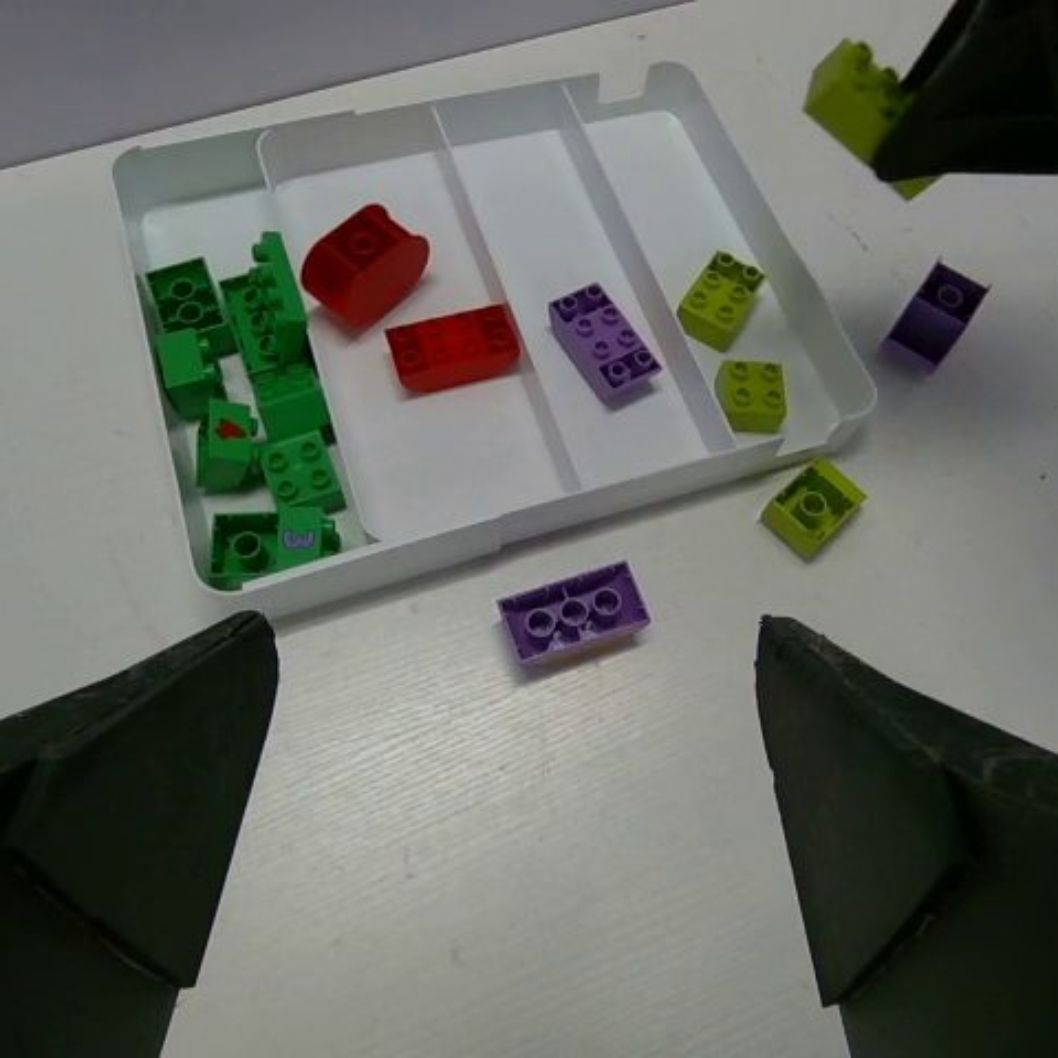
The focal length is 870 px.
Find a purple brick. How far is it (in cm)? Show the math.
Location: (591, 329)
Edges: (567, 297), (634, 387)
Apparent size = √((634 − 567)² + (387 − 297)²) = 112 px
Real size ≈ 6.1 cm
Distance = focal length × real size ÷ apparent size = 870 × 6.1 ÷ 112 = 47.4 cm
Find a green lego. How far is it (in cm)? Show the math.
Location: (807, 512)
Edges: (782, 538), (843, 474)
Apparent size = √((843 − 782)² + (538 − 474)²) = 88 px
Real size ≈ 4.4 cm
Distance = focal length × real size ÷ apparent size = 870 × 4.4 ÷ 88 = 43.5 cm
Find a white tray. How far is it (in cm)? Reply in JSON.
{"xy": [543, 192], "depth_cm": 51.6}
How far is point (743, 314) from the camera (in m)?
0.474
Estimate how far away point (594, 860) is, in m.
0.371
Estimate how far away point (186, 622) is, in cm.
40.1
